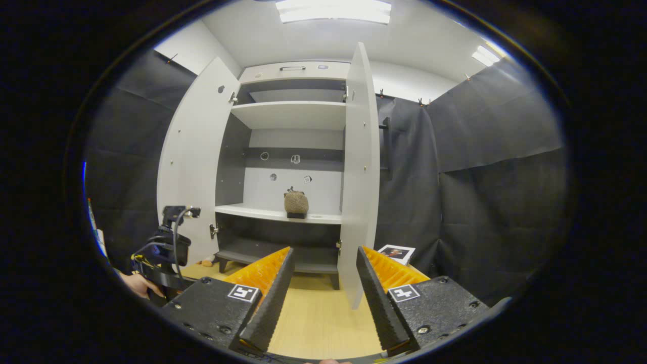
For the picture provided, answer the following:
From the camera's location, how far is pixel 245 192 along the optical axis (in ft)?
2.489

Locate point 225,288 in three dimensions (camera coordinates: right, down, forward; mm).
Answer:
(-56, 66, 61)

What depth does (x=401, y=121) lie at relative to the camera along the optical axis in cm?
105.0

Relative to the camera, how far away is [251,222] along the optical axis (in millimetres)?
709

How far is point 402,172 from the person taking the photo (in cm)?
103.9

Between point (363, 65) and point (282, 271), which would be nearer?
point (282, 271)

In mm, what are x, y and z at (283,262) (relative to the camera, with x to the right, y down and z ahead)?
(-33, 72, 118)

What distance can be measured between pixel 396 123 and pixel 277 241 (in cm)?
118.4

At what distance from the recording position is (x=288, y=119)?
65.4 cm

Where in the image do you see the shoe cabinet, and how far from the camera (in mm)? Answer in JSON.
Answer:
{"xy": [288, 167], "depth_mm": 768}

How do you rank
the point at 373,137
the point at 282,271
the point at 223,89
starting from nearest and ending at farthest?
the point at 282,271, the point at 373,137, the point at 223,89

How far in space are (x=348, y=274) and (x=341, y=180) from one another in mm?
515

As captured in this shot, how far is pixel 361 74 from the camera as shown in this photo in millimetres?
294

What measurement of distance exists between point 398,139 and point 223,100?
110.5cm

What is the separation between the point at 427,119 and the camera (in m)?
1.008

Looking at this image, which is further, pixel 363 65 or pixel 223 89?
pixel 223 89

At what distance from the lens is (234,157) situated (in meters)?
0.632

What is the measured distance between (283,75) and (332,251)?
86.6 cm
